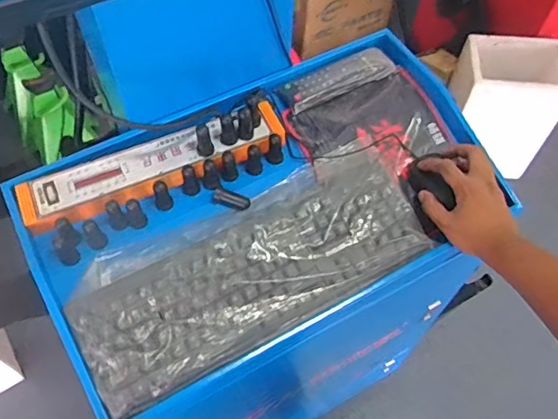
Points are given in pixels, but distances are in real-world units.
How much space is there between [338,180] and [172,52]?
0.274 m

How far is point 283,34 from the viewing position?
0.725m

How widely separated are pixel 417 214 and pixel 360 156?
0.111 metres

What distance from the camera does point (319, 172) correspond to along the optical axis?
725 mm

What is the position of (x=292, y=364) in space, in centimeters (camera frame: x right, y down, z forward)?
(3.7, 41.4, 143.4)

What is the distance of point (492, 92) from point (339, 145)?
1070mm

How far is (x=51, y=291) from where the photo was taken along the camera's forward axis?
0.620 metres

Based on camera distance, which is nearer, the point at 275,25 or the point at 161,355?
the point at 161,355

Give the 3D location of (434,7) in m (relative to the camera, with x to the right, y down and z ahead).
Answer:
(0.545, -0.707, 1.881)

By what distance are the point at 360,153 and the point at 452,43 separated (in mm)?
1389

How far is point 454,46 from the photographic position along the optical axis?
1913 millimetres

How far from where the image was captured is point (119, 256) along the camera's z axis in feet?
2.154

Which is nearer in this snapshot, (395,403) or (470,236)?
(470,236)

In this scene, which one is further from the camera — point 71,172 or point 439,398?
point 439,398

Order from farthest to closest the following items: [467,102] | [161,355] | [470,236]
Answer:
[467,102] > [470,236] > [161,355]

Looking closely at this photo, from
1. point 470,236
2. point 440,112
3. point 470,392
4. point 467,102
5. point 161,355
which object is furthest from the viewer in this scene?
point 467,102

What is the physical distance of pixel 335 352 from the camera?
4.852ft

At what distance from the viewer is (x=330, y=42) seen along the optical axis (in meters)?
2.114

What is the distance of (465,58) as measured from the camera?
1.664 meters

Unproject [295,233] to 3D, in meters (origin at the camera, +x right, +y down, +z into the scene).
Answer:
(0.021, 0.031, 0.679)

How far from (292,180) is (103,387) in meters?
0.339

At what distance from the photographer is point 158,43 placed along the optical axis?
693mm

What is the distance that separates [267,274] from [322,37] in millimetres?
1632
